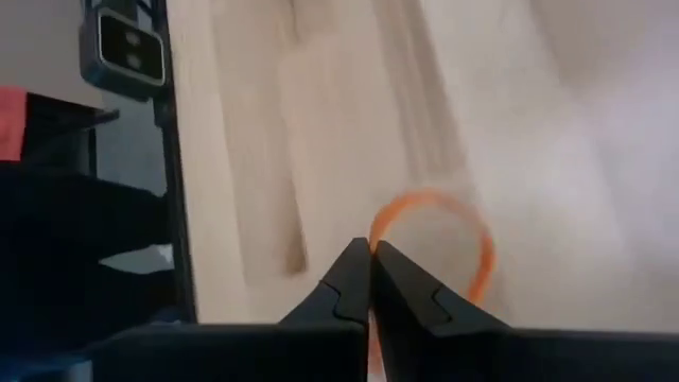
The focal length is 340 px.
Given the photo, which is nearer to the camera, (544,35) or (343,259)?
(343,259)

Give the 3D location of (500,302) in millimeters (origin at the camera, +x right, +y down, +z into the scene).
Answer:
(68, 46, 146)

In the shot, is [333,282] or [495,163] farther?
[495,163]

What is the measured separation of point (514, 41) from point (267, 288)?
0.589 ft

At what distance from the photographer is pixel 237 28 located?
0.773ft

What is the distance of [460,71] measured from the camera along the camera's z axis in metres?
0.163

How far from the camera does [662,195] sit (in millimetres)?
125

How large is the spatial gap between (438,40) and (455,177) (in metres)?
0.069

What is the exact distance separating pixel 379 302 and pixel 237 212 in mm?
151

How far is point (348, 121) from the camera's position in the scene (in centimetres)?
18.9

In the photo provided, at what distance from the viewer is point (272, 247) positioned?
20.4 centimetres

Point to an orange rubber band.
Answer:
(435, 229)

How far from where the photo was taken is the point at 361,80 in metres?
0.187

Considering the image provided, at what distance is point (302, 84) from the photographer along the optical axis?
0.673ft

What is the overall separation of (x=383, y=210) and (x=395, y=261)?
0.088 m

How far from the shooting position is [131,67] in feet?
0.759

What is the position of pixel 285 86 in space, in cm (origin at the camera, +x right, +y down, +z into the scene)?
(-3.3, -6.6, 21.1)

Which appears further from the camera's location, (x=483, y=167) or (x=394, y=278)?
(x=483, y=167)
